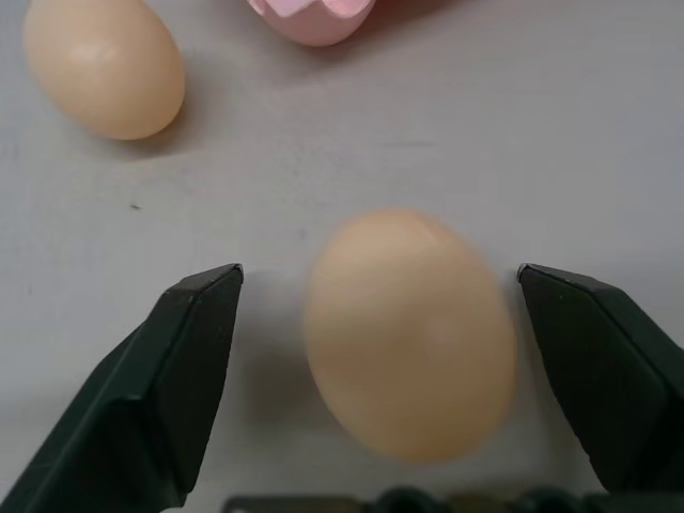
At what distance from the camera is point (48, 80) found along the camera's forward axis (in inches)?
4.17

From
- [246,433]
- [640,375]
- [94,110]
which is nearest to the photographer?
[640,375]

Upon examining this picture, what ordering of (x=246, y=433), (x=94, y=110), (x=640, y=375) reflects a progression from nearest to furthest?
(x=640, y=375), (x=246, y=433), (x=94, y=110)

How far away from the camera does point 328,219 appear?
0.368 feet

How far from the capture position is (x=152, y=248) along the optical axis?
4.35 inches

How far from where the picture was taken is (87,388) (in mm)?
61

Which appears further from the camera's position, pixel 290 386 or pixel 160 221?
pixel 160 221

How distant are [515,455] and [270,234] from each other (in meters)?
0.075

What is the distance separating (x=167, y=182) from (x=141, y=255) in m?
0.023

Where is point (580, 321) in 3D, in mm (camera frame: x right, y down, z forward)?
(44, 12, 78)

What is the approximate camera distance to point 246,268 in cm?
10.7

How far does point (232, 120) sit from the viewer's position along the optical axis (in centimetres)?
12.8

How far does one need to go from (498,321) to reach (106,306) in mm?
92

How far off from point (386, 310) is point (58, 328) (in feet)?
0.274

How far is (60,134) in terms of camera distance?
0.129 metres

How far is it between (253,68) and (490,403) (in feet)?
0.395

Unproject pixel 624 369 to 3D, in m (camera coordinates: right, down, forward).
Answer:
(0.045, 0.018, 0.066)

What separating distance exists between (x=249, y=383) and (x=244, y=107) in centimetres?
8.3

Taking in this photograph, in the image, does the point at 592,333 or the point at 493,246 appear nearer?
the point at 592,333

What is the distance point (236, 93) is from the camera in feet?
0.434

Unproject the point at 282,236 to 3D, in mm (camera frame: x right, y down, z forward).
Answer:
(-16, -6, 110)

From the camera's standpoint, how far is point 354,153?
0.121m

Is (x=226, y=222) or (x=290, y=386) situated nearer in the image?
(x=290, y=386)
